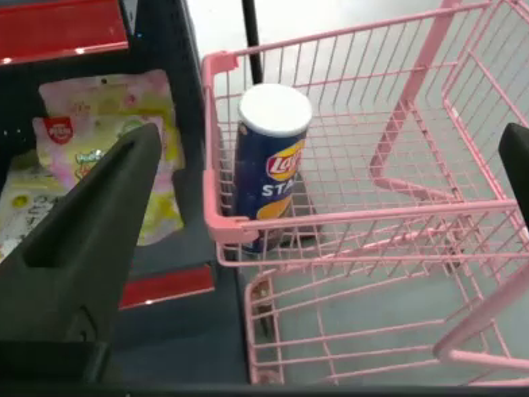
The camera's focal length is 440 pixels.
Teleop here, how wide is the white lid at (275,112) so I can set the jaws (cm)? No need to be exact.
6 centimetres.
Depth reading at the white lid at (275,112) (cm)? No need to be exact.
39 centimetres.
